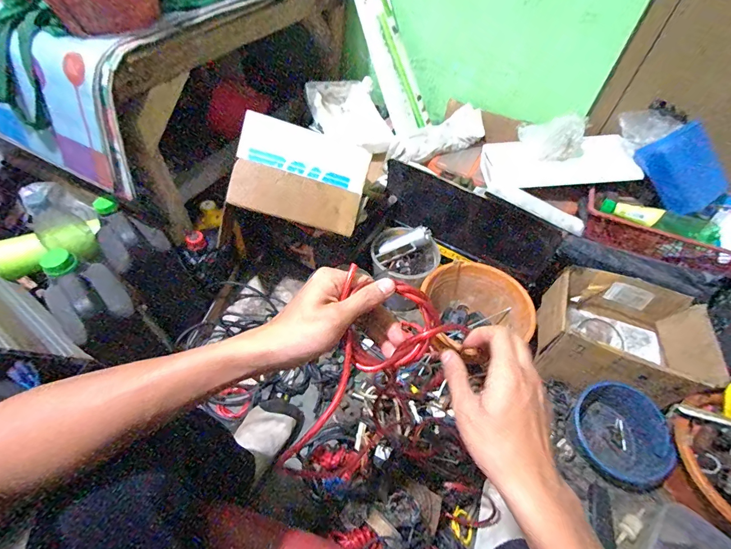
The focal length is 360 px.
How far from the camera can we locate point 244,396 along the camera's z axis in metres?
0.808

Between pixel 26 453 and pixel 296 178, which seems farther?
pixel 296 178

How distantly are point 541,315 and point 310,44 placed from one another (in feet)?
3.029

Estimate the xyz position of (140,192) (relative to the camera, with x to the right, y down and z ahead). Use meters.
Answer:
(-0.464, -0.169, 0.736)

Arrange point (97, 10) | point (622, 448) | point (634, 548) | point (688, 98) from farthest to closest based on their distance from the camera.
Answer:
1. point (688, 98)
2. point (622, 448)
3. point (634, 548)
4. point (97, 10)

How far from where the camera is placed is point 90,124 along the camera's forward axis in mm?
609

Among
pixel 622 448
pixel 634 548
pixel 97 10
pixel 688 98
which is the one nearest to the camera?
pixel 97 10

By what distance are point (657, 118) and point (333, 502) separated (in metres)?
1.087

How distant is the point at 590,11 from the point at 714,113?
386 millimetres

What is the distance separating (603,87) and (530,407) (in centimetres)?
91.9

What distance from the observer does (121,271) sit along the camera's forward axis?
705 mm

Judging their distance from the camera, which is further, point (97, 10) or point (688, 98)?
point (688, 98)

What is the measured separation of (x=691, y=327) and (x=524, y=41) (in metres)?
0.772

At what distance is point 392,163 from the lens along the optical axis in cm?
86.9

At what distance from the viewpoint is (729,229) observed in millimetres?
786

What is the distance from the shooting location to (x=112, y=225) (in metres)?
0.709

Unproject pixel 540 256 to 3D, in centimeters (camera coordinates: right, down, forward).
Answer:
(43.2, -4.5, 88.5)

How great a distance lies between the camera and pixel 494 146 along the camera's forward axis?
930 millimetres

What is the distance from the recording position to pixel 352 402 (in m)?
0.803

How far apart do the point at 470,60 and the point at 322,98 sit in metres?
0.417

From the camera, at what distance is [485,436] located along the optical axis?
282mm

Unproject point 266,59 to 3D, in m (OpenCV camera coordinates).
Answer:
(-0.243, -0.525, 0.875)

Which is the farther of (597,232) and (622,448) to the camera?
(597,232)
